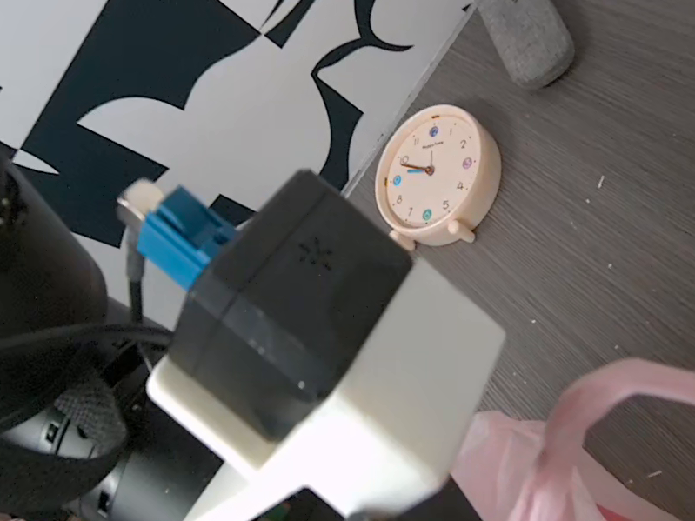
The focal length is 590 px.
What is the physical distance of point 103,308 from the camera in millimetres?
173

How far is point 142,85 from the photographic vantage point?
56.9cm

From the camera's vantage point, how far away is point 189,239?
10.4 centimetres

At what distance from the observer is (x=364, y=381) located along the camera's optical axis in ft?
0.283

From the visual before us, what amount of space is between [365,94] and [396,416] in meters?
0.638

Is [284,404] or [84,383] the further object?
[84,383]

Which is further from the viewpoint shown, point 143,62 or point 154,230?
point 143,62

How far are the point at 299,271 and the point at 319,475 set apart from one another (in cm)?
3.0

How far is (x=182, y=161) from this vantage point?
0.630 meters

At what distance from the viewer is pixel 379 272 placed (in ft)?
0.313

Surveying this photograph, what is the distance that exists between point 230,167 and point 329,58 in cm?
15.8

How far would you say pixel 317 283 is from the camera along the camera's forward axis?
91 mm

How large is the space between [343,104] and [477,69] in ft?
0.568

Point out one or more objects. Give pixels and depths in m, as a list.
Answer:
- grey case (523, 31): 0.509 m
- small clock (439, 181): 0.536 m

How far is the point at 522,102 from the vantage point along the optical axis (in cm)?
53.2

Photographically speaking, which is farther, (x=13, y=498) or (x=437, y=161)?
(x=437, y=161)

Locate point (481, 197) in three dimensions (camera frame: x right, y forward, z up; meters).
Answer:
(0.122, 0.516, 0.054)

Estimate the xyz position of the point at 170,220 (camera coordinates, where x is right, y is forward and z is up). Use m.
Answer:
(-0.030, 0.103, 0.007)
